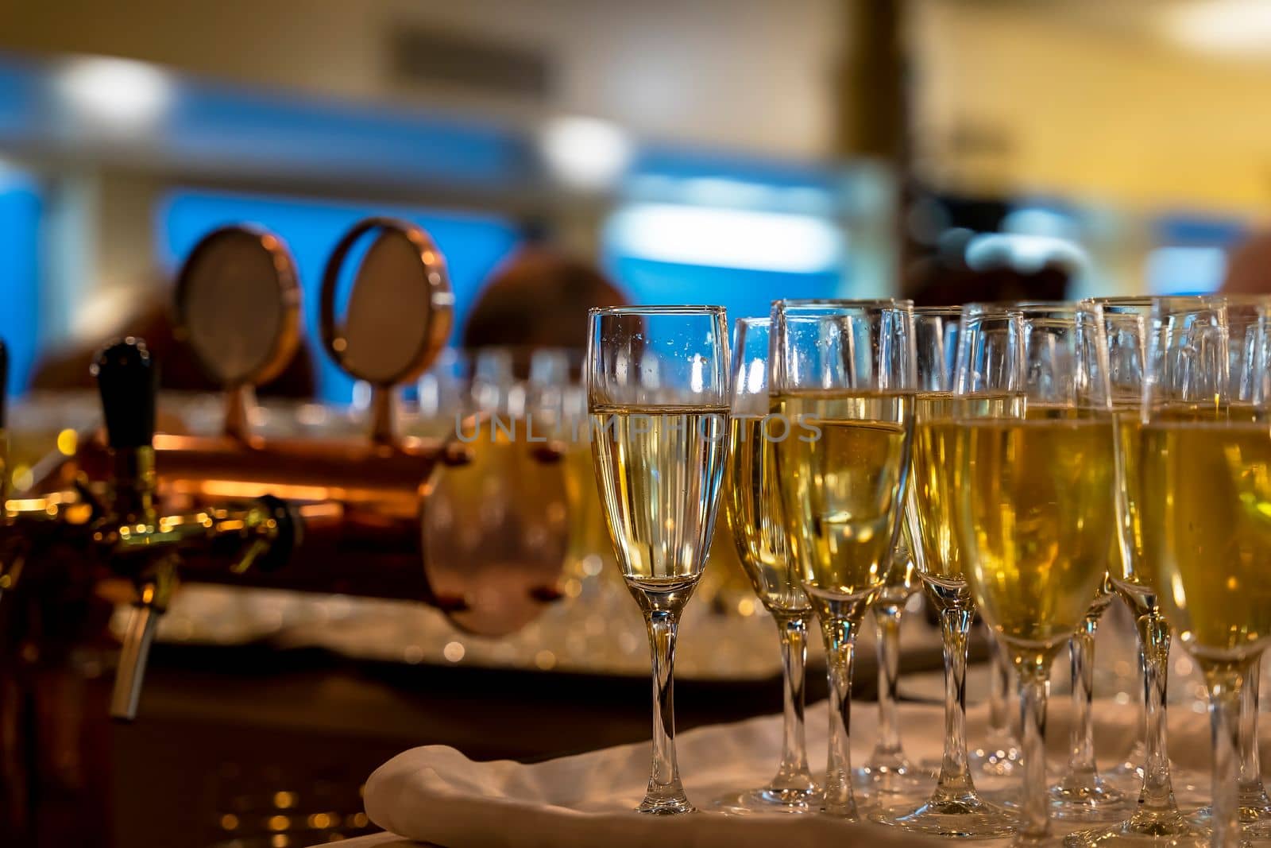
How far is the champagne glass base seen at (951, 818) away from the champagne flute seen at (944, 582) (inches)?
3.9 inches.
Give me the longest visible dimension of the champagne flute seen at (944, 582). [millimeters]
220 millimeters.
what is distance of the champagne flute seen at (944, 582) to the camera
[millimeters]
957 millimeters.
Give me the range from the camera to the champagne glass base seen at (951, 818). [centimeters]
92.1 centimeters.
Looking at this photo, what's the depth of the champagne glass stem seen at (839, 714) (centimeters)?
91.6 centimeters.
